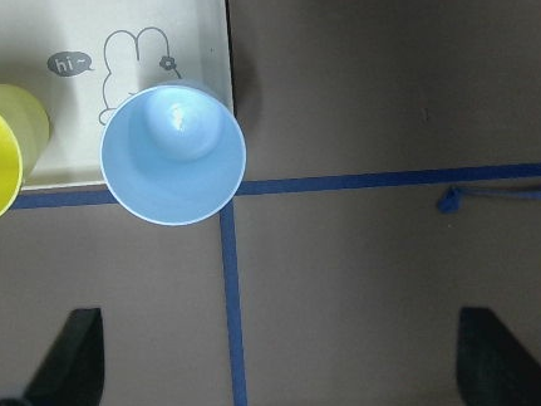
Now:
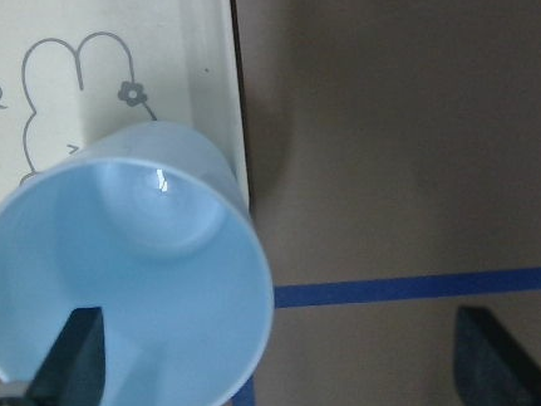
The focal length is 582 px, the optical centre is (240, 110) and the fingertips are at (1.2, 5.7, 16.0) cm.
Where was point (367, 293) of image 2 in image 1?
[304, 186]
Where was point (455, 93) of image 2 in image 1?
[357, 65]
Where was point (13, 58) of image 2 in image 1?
[98, 41]
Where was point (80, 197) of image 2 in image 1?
[138, 121]
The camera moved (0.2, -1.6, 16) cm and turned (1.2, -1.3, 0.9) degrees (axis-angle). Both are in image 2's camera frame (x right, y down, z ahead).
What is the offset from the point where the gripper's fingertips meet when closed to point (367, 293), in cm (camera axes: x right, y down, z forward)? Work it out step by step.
In image 1: (304, 186)
Lens distortion: small
With the camera's turn undone = (304, 186) rotated by (-1.2, 1.3, -0.9) degrees = (319, 198)
Parallax in y = 198 - 293 = -95 px
Pixels from centre = 198 - 110 = 88 px
Depth = (focal length * move down - pixels from centre * move ahead) / parallax = (582 * (-1.6) - 88 * 16) / (-95) = (-931.2 - 1408) / (-95) = -2339.2 / (-95) = 24.6 cm
Right of the camera = (x - centre x) * depth / focal length = (367 - 240) * 24.6 / 582 = 5.4 cm
Down from the camera = (y - centre y) * depth / focal length = (293 - 110) * 24.6 / 582 = 7.7 cm
Offset = (right, down, depth) - fingertips = (5.4, 7.7, 24.6) - (1.2, 5.7, 16.0) = (4.2, 2.0, 8.6) cm
Is that point where the fingertips would close? no
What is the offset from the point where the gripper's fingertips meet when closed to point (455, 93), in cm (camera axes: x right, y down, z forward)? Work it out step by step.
In image 1: (357, 65)
Lens distortion: small
With the camera's turn undone = (357, 65) rotated by (-1.2, 1.3, -0.9) degrees = (370, 75)
Parallax in x = 370 - 455 = -85 px
Pixels from centre = 370 - 240 = 130 px
Depth = (focal length * move right - pixels from centre * move ahead) / parallax = (582 * 0.2 - 130 * 16) / (-85) = (116.4 - 2080) / (-85) = -1963.6 / (-85) = 23.1 cm
Right of the camera = (x - centre x) * depth / focal length = (455 - 240) * 23.1 / 582 = 8.5 cm
Down from the camera = (y - centre y) * depth / focal length = (93 - 110) * 23.1 / 582 = -0.7 cm
Offset = (right, down, depth) - fingertips = (8.5, -0.7, 23.1) - (1.2, 5.7, 16.0) = (7.3, -6.4, 7.1) cm
Is that point where the fingertips would close? no
